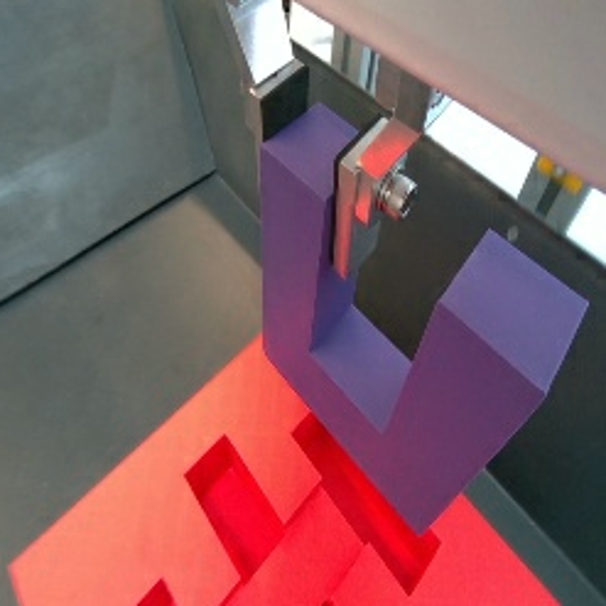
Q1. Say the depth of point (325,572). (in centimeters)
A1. 23.6 centimeters

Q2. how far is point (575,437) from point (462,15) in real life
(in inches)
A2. 11.1 inches

